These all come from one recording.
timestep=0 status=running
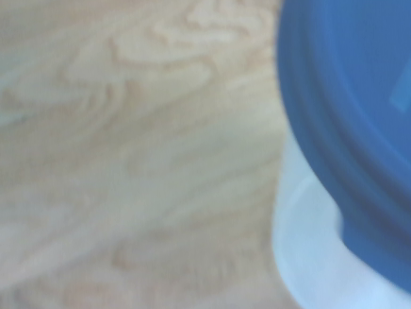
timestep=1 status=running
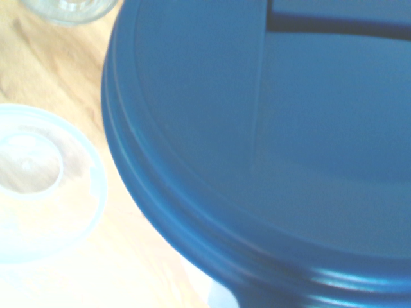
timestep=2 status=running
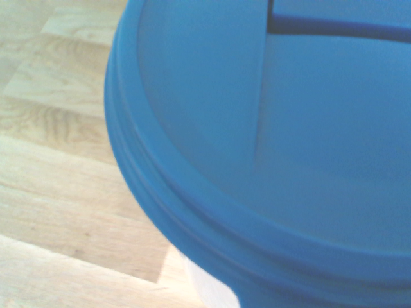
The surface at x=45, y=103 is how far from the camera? About 45.0 cm.
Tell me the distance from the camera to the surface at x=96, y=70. About 46.5 cm.
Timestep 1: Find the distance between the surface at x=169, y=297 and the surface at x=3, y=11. About 40.4 cm.
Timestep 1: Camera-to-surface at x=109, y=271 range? About 50.3 cm.
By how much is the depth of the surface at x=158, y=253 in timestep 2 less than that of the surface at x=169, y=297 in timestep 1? 16.7 cm.
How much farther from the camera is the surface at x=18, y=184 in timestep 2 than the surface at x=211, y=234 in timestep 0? 8.4 cm.
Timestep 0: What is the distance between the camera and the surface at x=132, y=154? About 35.3 cm.
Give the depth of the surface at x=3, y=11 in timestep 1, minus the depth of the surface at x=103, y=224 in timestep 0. 6.1 cm.
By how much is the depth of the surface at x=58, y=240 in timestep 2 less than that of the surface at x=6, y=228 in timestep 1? 5.9 cm.
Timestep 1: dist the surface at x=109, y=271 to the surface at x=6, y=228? About 13.6 cm.
